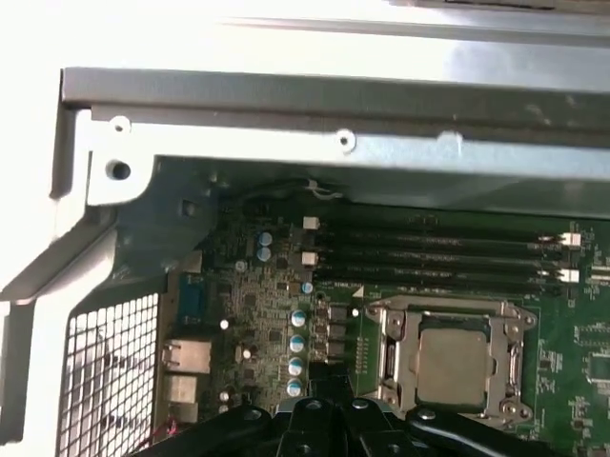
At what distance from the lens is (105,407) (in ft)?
0.48

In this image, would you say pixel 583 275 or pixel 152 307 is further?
pixel 583 275

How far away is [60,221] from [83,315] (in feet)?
0.20

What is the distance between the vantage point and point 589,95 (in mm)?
80

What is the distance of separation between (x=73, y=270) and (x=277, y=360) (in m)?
0.15

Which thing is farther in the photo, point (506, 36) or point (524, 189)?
point (506, 36)

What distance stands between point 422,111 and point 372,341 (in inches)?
6.84

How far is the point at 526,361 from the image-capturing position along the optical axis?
0.23 m

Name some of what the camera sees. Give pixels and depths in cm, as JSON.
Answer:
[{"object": "cpu cover", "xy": [443, 310], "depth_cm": 22.6}]

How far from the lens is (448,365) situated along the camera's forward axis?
218mm

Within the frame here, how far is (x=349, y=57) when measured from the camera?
259mm

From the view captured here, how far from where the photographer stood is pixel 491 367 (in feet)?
0.72

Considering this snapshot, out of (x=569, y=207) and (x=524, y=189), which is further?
(x=569, y=207)

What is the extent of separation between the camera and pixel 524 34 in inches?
10.09

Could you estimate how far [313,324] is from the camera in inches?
9.01

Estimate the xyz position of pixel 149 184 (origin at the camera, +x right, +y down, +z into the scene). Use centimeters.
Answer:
(-3.5, -1.1, 8.6)

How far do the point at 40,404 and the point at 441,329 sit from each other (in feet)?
0.63

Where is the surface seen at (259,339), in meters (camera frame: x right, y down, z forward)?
(-0.026, 0.065, 0.230)
